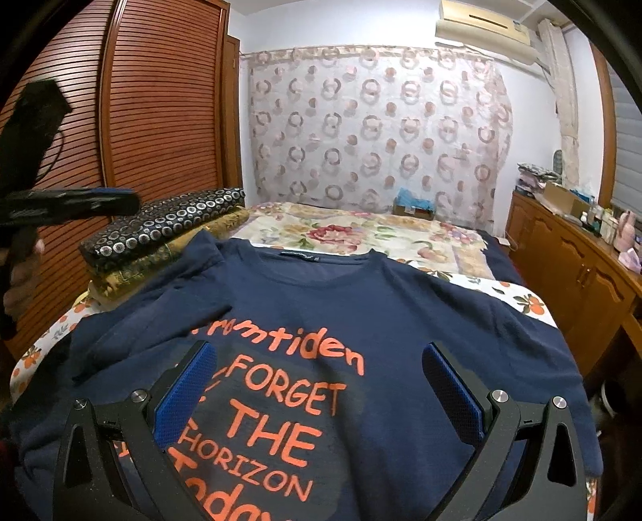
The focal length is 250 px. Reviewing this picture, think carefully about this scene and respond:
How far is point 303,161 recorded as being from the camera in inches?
77.51

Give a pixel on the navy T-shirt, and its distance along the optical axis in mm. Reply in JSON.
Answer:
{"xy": [321, 305], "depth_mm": 295}

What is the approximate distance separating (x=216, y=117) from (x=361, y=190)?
125.8 centimetres

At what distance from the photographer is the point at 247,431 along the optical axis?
16.4 cm

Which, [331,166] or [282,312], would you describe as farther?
[331,166]

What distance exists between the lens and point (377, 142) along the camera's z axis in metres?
1.710

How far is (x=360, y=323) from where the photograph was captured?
266 mm

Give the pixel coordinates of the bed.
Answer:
(522,301)

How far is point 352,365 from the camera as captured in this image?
0.218 m

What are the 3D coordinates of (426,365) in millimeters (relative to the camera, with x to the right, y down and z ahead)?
(49, 42, 104)

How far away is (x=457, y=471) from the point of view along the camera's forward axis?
12.5cm

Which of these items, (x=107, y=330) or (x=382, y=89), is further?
(x=382, y=89)

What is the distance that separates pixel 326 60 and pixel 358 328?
2.118m

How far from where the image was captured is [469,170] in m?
1.545

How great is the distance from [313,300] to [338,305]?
0.031 m

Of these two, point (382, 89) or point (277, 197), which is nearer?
point (382, 89)

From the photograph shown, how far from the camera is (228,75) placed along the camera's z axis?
1.005 meters

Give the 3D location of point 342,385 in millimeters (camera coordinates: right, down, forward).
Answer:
(19, 94, 201)

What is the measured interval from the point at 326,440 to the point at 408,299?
0.198 meters
